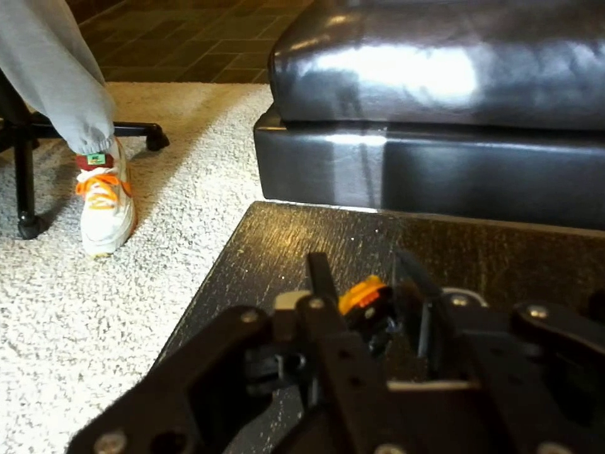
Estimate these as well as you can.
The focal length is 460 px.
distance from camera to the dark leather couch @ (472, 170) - 65.8 cm
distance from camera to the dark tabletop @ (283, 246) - 30.0 cm
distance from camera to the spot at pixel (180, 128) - 133.0 cm
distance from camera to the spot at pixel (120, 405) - 8.8 cm
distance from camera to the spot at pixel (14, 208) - 108.9 cm
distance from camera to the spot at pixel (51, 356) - 74.6 cm
